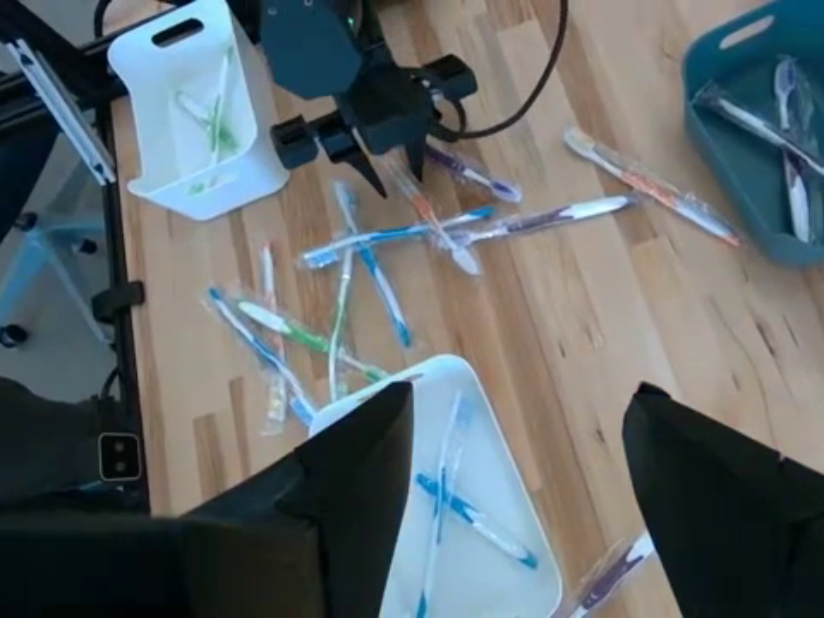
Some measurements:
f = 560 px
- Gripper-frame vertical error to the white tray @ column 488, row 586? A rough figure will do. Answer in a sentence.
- The gripper should go 31 cm down.
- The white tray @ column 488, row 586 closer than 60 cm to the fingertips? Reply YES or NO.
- YES
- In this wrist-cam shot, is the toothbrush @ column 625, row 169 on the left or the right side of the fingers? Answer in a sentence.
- I'm going with right.
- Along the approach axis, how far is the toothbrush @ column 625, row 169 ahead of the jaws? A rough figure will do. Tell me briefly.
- 43 cm.
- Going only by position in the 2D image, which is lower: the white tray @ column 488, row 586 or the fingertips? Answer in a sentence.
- The white tray @ column 488, row 586 is lower in the 2D image.
